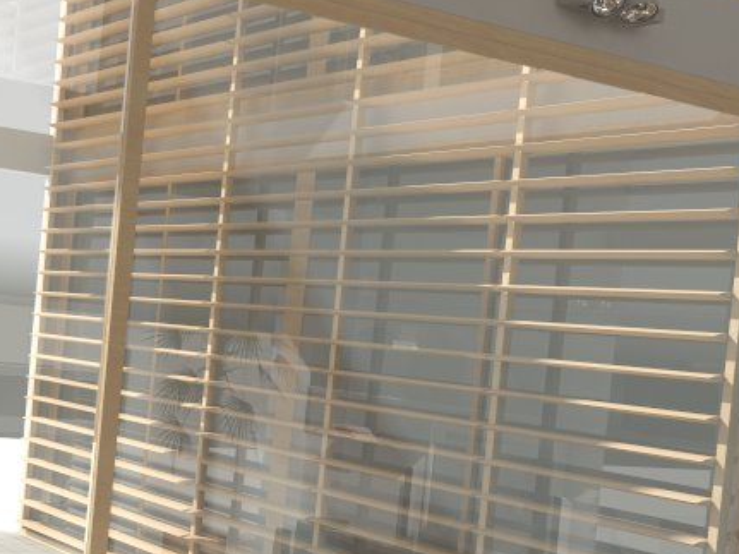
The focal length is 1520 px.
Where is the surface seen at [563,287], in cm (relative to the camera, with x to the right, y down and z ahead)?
(64, 4, 501)

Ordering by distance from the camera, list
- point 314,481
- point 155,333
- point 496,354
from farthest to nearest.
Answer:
point 496,354, point 314,481, point 155,333

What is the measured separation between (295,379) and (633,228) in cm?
140

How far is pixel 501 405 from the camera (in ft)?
16.0

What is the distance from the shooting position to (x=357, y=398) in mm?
4575

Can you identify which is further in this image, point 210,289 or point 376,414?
point 376,414

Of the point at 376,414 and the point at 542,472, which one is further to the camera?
the point at 542,472

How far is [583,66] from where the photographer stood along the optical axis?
16.5 ft

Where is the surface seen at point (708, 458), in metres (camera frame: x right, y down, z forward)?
(1.22, 0.65, 5.40)

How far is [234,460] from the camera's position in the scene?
171 inches

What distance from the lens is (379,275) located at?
15.1 ft

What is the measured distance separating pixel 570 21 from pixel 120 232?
1.72 metres

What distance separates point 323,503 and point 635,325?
4.42 feet

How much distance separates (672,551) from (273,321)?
183 centimetres

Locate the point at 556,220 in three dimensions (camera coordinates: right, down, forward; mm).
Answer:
(611, -183, 4986)

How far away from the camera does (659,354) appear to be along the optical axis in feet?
17.2

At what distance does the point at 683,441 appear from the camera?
17.5ft

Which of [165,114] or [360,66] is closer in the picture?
[165,114]

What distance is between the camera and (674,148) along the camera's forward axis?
5.27 m

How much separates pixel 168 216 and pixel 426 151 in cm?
89

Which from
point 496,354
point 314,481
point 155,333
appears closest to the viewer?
point 155,333

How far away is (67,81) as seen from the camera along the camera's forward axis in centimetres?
409

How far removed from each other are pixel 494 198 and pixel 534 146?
230 millimetres
